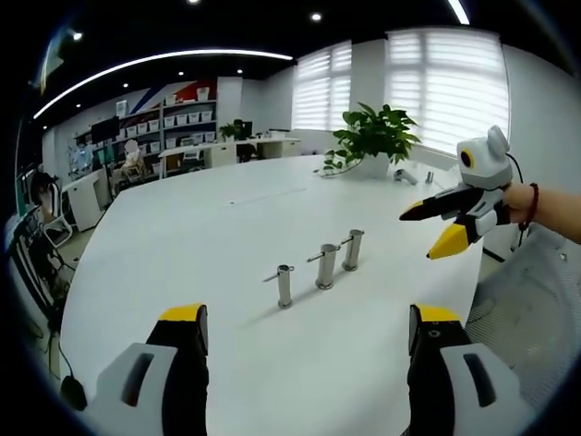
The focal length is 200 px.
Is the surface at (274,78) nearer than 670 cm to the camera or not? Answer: Yes
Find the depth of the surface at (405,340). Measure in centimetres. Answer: I'd say 16.8 cm.
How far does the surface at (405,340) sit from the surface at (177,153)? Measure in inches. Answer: 202.8 in
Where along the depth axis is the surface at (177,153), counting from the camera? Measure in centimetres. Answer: Estimated at 405.0 cm.
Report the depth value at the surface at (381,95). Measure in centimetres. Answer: 216.5 cm or so.
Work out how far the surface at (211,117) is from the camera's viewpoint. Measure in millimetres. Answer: Approximately 4378 mm.
